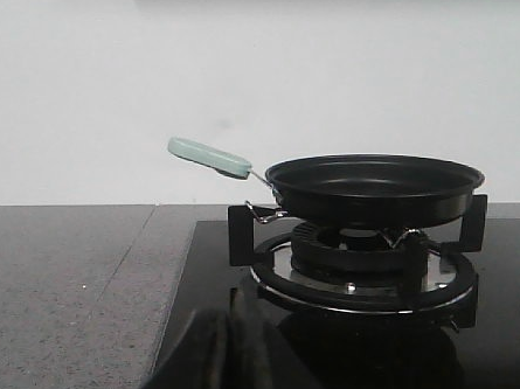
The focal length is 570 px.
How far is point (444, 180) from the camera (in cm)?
46.4
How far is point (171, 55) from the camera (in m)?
0.69
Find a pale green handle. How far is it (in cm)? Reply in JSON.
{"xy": [236, 166], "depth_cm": 40.4}
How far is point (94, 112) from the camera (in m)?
0.70
